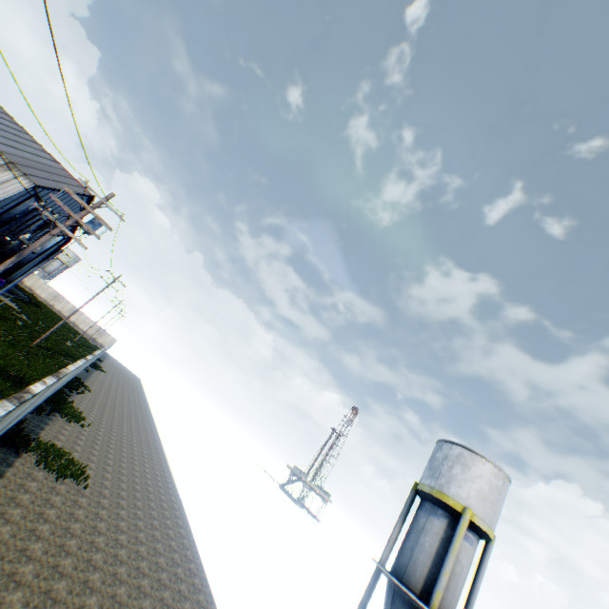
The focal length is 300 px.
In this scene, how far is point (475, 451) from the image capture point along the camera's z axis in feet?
56.1

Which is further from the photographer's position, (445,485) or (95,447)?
(95,447)

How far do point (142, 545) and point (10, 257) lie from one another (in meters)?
47.7

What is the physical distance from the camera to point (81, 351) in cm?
4459

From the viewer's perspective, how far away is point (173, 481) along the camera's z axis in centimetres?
2370

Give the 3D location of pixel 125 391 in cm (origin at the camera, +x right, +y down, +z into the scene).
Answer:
(-2594, 1259, 4403)

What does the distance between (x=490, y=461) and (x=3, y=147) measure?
2056 inches

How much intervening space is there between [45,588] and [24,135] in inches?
2079

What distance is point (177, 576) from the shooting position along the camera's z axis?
12703 millimetres

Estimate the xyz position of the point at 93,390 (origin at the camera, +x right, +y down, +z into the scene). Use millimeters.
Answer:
(-21177, 8652, 30594)

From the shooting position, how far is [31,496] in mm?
10523

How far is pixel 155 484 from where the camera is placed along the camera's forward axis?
66.0 ft

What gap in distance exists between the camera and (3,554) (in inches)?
309

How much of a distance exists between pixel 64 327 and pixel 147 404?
67.9ft

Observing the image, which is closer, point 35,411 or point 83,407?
point 35,411

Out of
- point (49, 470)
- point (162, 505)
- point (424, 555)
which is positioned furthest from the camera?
point (162, 505)

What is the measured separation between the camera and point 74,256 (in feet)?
248

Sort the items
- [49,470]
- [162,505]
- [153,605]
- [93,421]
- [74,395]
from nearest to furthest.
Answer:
[153,605] < [49,470] < [162,505] < [93,421] < [74,395]

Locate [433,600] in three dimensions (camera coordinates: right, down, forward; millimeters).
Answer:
(5835, 13415, 13781)

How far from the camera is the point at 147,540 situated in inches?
529

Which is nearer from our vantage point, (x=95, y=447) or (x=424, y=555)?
(x=424, y=555)

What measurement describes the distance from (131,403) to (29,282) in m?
49.4

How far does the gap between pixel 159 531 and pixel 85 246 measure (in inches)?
547
